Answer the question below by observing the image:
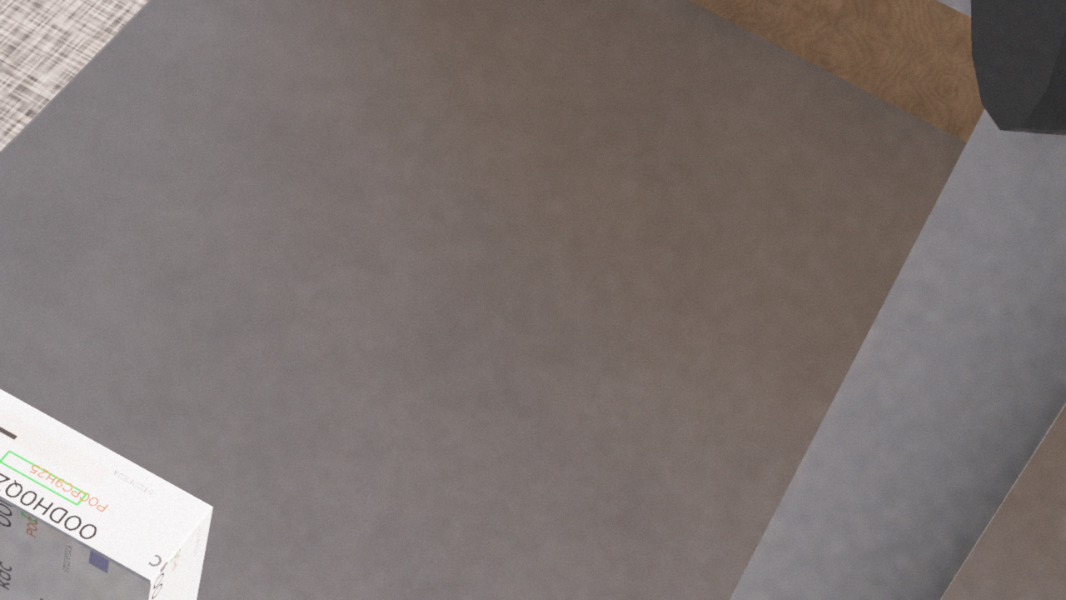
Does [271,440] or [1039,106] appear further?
[271,440]

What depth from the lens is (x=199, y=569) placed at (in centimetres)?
112.3

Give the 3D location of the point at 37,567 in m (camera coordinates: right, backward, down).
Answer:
(-0.166, -1.102, 0.090)

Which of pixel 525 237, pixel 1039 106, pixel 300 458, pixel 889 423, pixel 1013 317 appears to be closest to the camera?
pixel 1039 106

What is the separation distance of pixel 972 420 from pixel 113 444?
2.139ft

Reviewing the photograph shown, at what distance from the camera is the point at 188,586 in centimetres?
112.1

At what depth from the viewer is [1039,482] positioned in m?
1.413

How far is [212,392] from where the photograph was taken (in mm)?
1363

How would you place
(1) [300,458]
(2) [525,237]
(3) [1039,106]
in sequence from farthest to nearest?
(2) [525,237] → (1) [300,458] → (3) [1039,106]

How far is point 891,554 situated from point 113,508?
0.370 m

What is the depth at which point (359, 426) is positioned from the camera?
136.5cm

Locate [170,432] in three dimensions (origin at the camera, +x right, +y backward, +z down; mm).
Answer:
(-149, -1346, 54)

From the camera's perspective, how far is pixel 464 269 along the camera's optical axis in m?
1.432

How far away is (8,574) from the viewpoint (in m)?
1.113

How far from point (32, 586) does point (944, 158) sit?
577 millimetres

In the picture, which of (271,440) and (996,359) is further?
(271,440)

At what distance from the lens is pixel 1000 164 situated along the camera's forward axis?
2.241 feet

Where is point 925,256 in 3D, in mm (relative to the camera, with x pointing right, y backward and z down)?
(87, -725, -10)

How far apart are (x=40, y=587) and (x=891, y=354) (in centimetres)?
44.5

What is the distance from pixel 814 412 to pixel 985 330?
70.1 cm

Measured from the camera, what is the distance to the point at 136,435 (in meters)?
1.342
